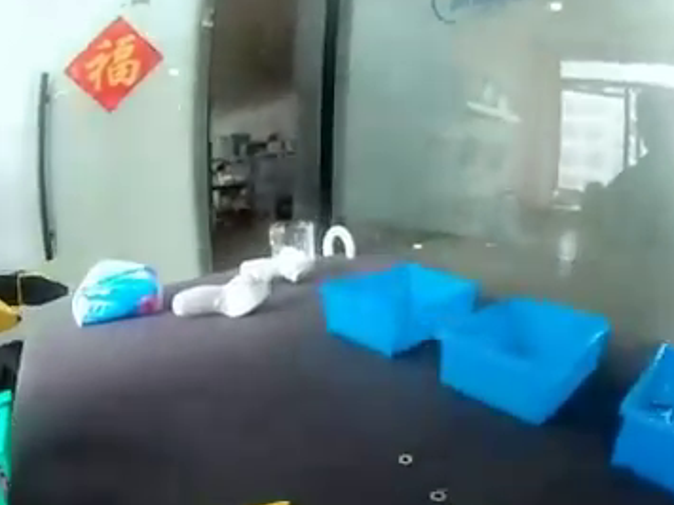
Quick one: depth of the point at (169, 95)?
=> 154.5cm or so.
What's the distance between the point at (616, 107) and the dark table located at (133, 422)?
=> About 68.4cm, straight-line.
What is the true 3D distance from the point at (131, 139) to the point at (437, 71)?
=> Looks like 132.9cm.
